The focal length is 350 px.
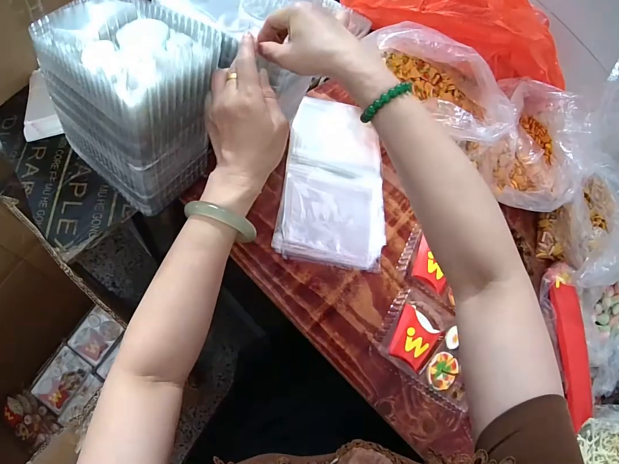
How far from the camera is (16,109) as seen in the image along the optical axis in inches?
18.05

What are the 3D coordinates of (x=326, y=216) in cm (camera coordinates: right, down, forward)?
(2.5, -2.3, 52.9)

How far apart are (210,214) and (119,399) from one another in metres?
0.184

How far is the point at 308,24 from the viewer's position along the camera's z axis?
0.277m

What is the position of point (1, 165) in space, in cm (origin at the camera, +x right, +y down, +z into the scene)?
(-76.9, -17.8, 62.9)

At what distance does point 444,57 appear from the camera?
0.501 meters

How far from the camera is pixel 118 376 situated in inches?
10.03

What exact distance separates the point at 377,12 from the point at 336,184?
400 millimetres

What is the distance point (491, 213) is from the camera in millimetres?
250

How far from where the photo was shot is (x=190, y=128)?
14.38 inches

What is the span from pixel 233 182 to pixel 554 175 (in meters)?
0.568

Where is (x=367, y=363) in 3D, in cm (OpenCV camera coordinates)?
(8.7, 18.1, 46.6)

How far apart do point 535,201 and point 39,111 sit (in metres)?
0.876

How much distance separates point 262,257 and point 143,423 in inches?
11.48

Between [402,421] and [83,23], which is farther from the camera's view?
[402,421]

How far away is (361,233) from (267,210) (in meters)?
0.145

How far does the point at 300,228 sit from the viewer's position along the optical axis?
20.07 inches

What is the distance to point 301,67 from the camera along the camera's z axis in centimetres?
28.9

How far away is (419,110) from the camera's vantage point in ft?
0.857
